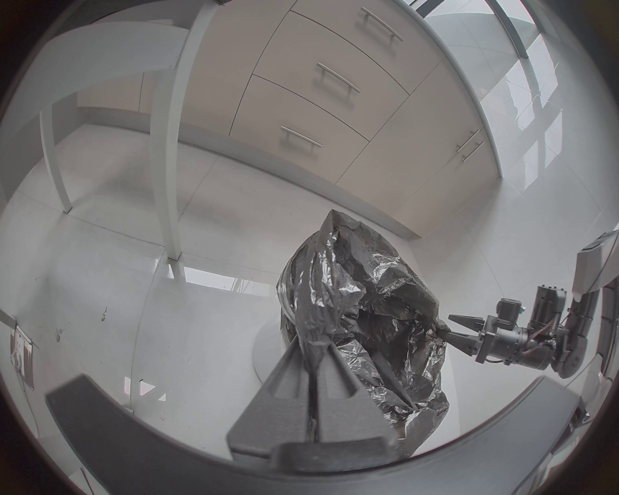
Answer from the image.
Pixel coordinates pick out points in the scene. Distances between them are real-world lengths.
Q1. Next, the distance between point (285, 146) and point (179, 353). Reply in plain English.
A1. The vector from point (285, 146) to point (179, 353) has a length of 0.651 metres.

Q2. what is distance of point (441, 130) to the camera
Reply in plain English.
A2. The camera is separated from point (441, 130) by 0.458 metres.

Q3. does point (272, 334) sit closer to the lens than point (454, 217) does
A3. yep

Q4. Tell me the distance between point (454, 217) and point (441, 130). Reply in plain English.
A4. A string stretched from point (454, 217) to point (441, 130) would measure 0.619 metres.

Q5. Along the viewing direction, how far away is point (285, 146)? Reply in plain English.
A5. The range from the camera to point (285, 146) is 0.533 metres.

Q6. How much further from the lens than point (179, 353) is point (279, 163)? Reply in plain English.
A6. From the camera, point (279, 163) is more distant than point (179, 353) by 0.419 metres.

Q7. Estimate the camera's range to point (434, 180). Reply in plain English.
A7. Along the camera's viewing axis, point (434, 180) is 0.659 metres out.

